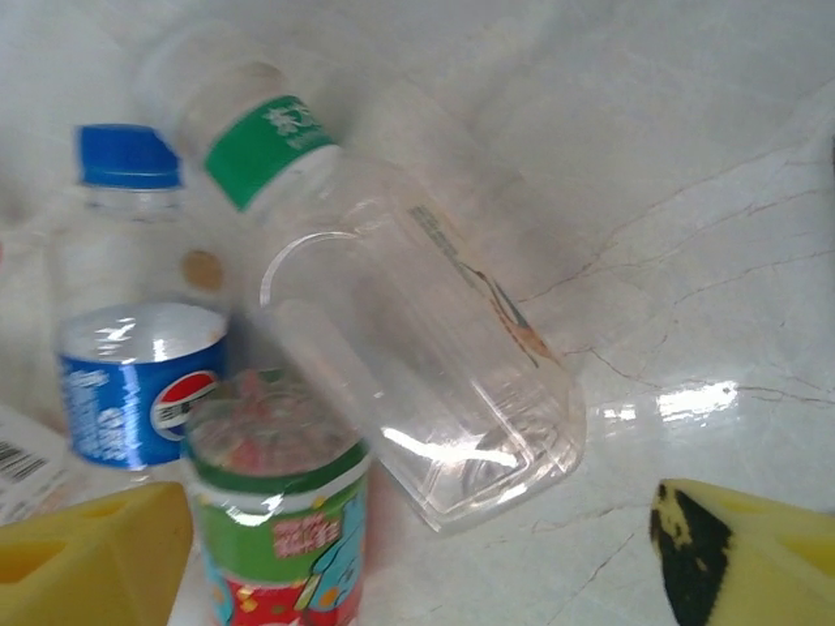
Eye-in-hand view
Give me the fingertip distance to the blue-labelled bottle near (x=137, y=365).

roughly 120 mm

